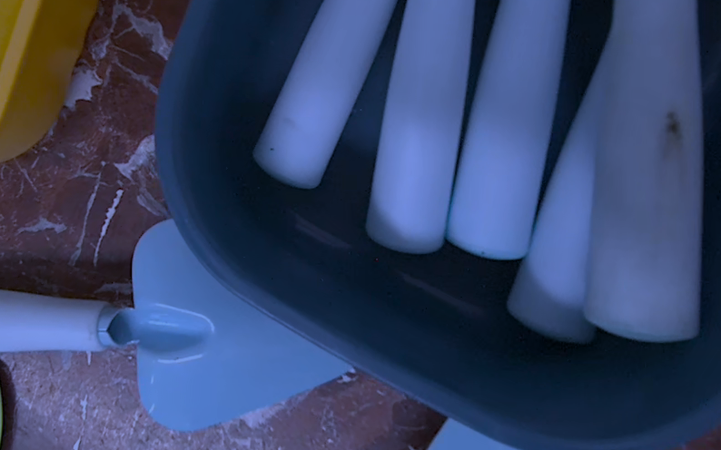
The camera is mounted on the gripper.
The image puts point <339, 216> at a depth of 23 centimeters.
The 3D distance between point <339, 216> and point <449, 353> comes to 6 centimeters.
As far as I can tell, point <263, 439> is 25 centimeters from the camera.
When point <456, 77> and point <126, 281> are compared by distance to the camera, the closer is point <456, 77>.
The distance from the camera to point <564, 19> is 20 centimeters.
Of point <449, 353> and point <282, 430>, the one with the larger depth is point <282, 430>.
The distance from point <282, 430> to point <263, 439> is 1 centimeter.
